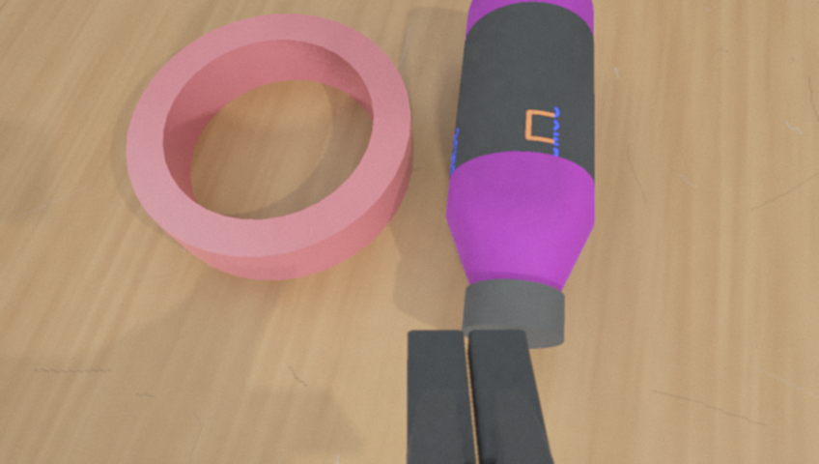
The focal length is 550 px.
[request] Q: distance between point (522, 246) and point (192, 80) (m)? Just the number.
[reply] 0.14
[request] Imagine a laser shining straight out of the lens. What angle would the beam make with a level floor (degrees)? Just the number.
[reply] 67
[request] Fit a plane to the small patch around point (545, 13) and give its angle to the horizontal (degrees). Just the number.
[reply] 6
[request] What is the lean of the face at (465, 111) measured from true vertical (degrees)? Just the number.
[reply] 30
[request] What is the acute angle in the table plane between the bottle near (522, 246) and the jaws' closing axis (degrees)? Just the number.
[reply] 83
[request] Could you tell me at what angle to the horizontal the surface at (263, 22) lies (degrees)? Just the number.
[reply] 0
